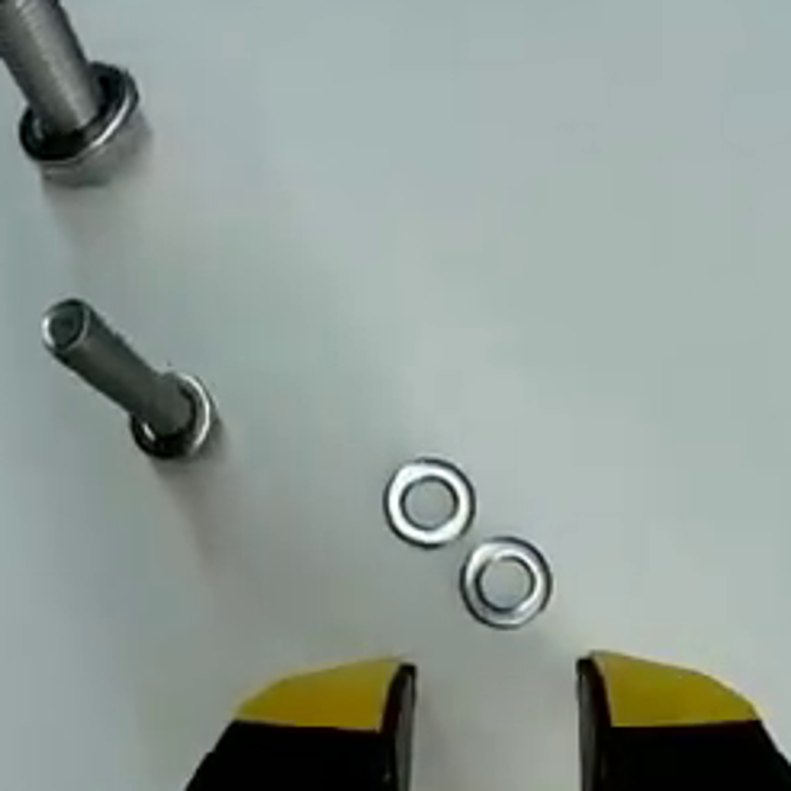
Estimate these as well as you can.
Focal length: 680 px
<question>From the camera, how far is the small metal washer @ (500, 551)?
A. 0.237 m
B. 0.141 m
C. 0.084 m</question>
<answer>B. 0.141 m</answer>
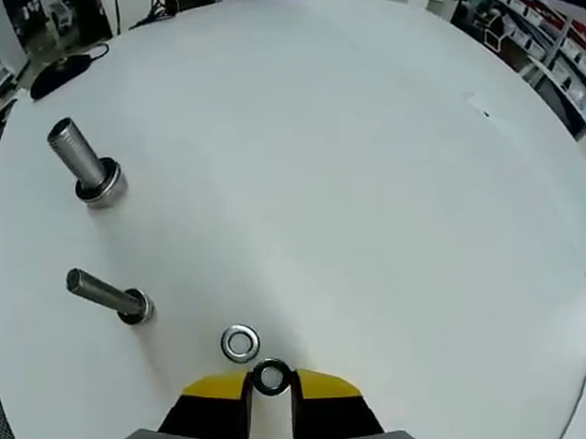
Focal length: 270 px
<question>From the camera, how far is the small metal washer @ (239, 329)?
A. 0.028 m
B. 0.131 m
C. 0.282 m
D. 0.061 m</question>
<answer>B. 0.131 m</answer>
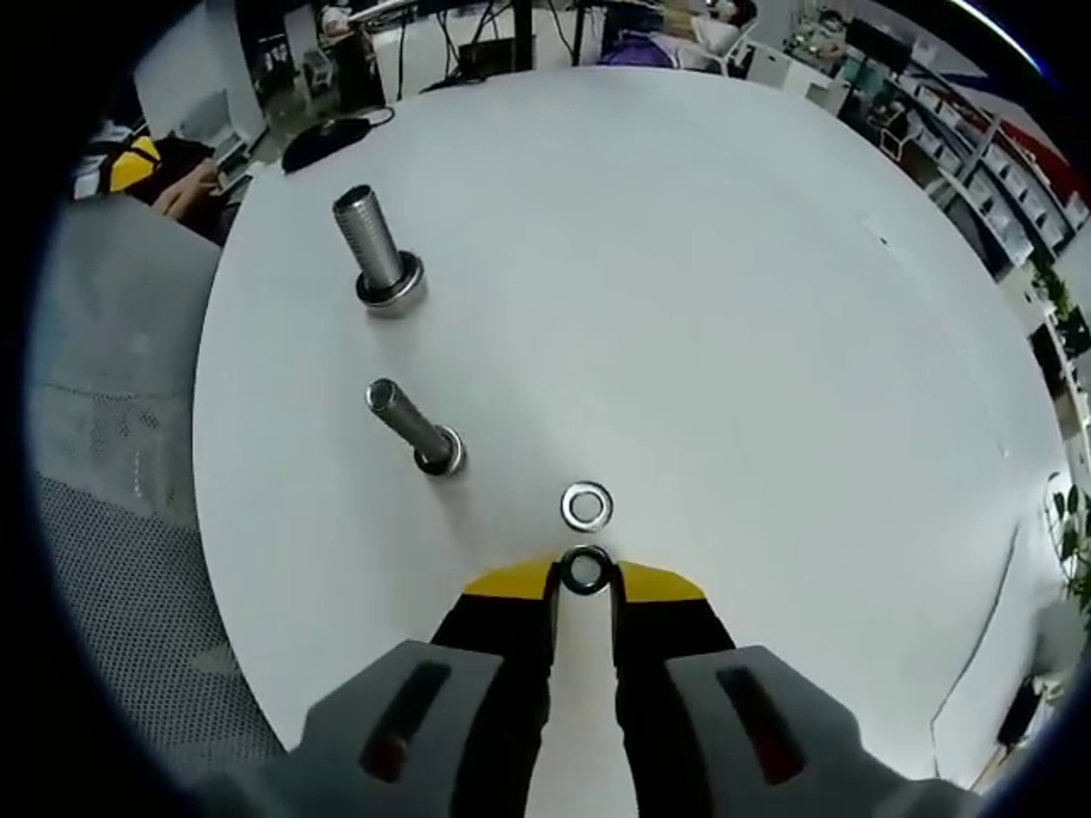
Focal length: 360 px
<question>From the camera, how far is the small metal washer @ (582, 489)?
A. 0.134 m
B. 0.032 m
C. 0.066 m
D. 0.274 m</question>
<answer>A. 0.134 m</answer>
